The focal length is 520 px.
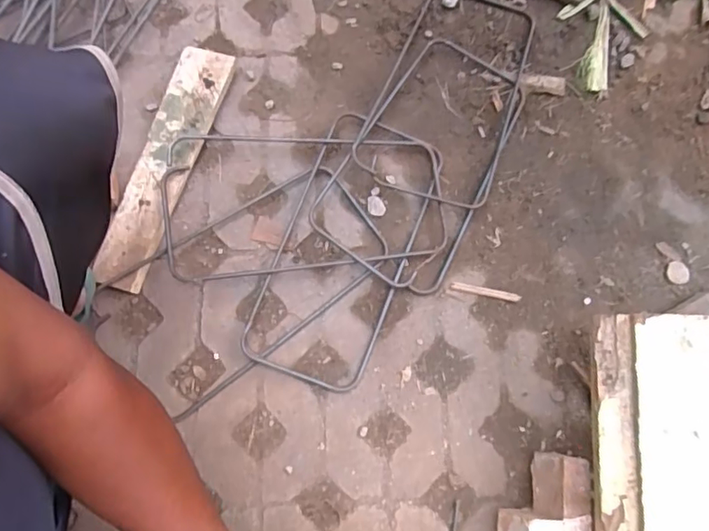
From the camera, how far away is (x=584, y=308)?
0.664 m

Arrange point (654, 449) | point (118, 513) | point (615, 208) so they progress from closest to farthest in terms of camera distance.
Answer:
point (118, 513)
point (654, 449)
point (615, 208)

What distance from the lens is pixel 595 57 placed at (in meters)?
0.752

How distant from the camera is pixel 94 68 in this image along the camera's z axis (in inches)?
15.12

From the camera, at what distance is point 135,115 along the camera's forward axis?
73.4 cm

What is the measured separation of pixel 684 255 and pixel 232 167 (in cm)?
60.8

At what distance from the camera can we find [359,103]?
74.1 cm

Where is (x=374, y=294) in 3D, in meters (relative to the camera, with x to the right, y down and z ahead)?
(0.026, 0.037, 0.671)

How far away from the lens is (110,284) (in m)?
0.652

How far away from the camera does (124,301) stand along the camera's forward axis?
0.659 metres

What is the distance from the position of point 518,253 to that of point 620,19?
1.298ft

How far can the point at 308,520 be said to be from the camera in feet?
1.976

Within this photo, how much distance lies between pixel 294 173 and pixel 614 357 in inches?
17.49

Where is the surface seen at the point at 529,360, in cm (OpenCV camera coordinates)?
(21.9, 11.9, 65.6)

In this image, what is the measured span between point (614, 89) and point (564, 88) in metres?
0.069

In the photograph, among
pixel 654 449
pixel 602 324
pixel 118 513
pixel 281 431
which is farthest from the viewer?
pixel 281 431

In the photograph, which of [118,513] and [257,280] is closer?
[118,513]

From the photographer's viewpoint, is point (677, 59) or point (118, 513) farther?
point (677, 59)

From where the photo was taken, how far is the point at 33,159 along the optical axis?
34.4 centimetres

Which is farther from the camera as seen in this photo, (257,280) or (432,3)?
(432,3)

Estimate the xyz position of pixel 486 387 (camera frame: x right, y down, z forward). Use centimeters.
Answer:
(16.3, 15.1, 64.7)

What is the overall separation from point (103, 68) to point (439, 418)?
507 mm

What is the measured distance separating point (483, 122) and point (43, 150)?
0.562 meters
